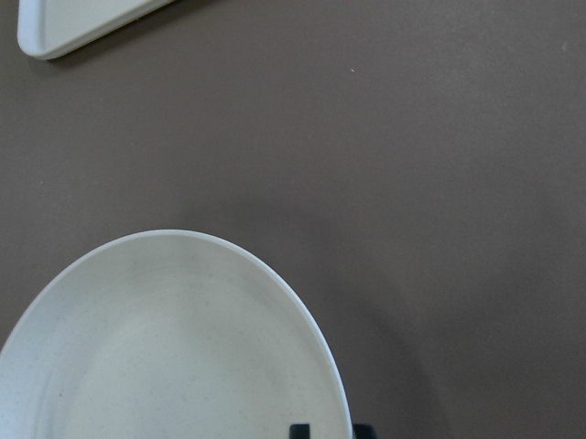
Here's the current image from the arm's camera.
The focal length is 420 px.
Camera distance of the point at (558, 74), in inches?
It's roughly 7.8 inches from the lens.
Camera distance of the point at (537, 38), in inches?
It's roughly 8.1 inches from the lens.
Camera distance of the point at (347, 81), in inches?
It's roughly 9.3 inches from the lens.
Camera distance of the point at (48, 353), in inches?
It's roughly 9.1 inches from the lens.
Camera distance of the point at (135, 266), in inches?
It's roughly 8.8 inches from the lens.
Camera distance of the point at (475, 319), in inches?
It's roughly 7.2 inches from the lens.
